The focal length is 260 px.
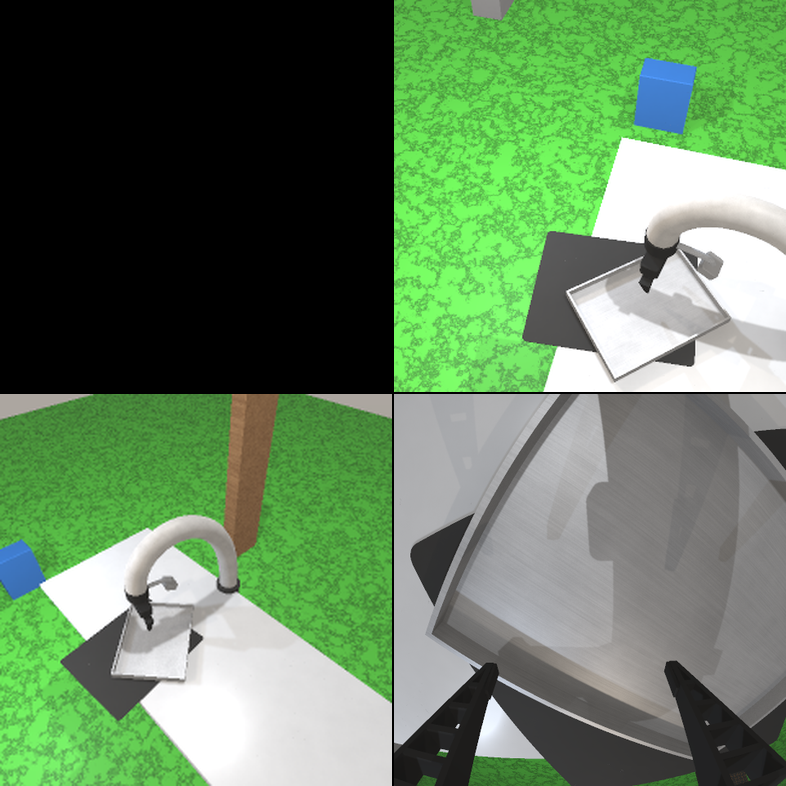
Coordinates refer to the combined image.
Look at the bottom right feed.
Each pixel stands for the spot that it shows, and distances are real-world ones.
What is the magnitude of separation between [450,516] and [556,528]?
0.233 ft

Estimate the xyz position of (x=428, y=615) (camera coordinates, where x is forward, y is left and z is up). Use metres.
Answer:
(0.179, 0.127, -0.020)

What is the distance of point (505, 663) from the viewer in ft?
0.610

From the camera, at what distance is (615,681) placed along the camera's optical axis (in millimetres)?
195

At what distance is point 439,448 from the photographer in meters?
0.129

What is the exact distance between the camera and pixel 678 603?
165 mm

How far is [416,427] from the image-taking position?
0.121m

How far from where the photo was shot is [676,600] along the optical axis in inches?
6.48

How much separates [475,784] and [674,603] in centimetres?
267.1

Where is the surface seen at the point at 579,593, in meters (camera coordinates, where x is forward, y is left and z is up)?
(0.164, 0.006, -0.002)

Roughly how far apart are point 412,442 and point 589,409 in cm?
11.7

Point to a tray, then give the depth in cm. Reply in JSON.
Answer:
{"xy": [643, 566], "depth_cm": 15.5}

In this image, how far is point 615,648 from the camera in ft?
0.594

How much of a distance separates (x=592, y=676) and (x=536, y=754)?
151 millimetres

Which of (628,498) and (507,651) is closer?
(628,498)

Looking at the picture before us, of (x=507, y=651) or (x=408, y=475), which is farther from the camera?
(x=507, y=651)

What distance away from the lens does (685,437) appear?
0.122m
